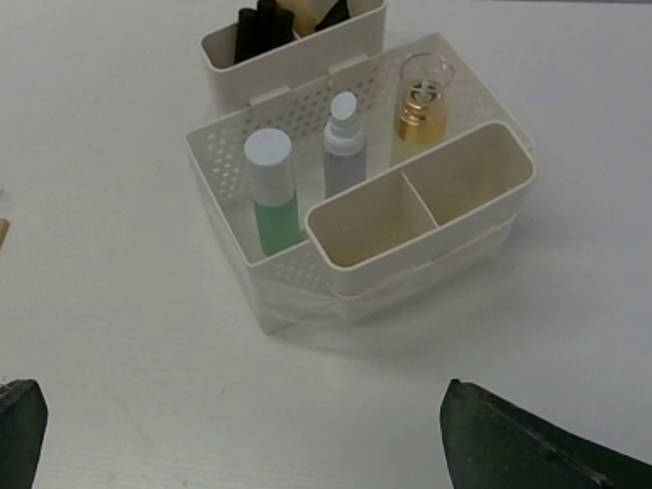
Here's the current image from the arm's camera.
Query: Suppose a toss meant for the amber bottle at pixel [420, 102] hit the white cap at pixel [271, 188] instead. Did it go wide to the right or left of the target, as seen by the camera?
Result: Left
Query: Scanning the gripper right-to-left across the camera view, does it line up with the amber bottle at pixel [420, 102] before or after crossing where it is now?
Result: Before
